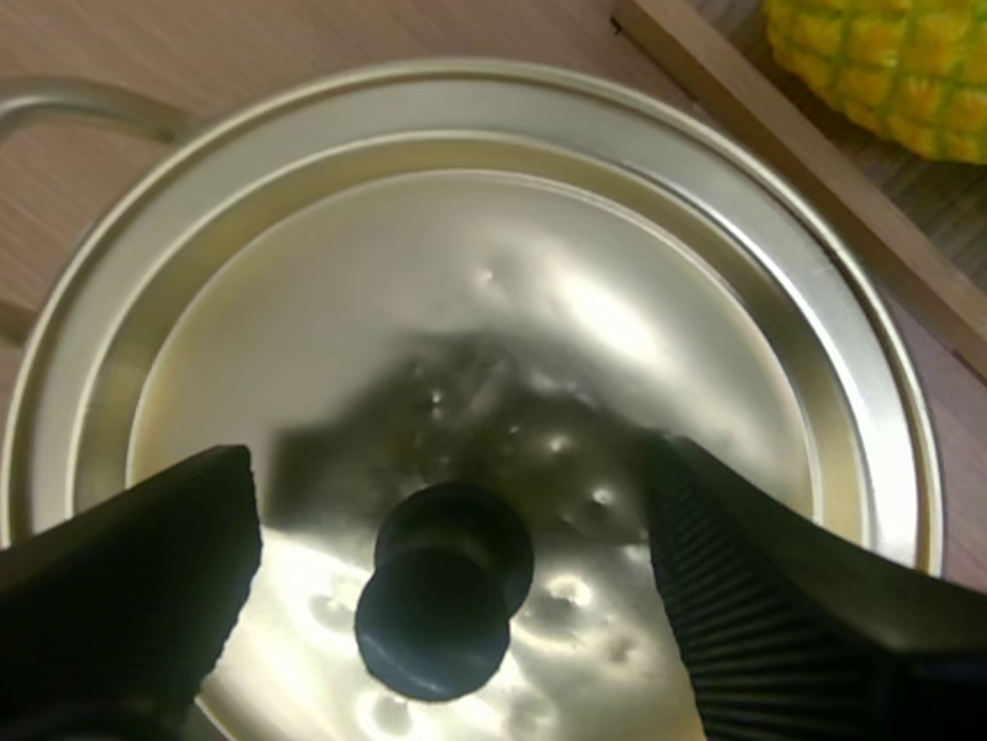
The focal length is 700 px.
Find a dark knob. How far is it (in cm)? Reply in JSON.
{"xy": [444, 593], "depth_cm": 9.6}
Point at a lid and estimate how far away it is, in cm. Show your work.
Location: (408, 276)
Edges: (15, 400), (921, 400)
Span in the image = 921 - 15 = 906 px
Actual span ≈ 16.0 cm
Depth = focal length · actual span / span in the image = 700 · 16.0 / 906 = 12.4 cm
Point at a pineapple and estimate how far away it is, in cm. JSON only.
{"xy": [928, 8], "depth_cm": 12.5}
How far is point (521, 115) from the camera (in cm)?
11.6
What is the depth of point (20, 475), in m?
0.127
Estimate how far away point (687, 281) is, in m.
0.124
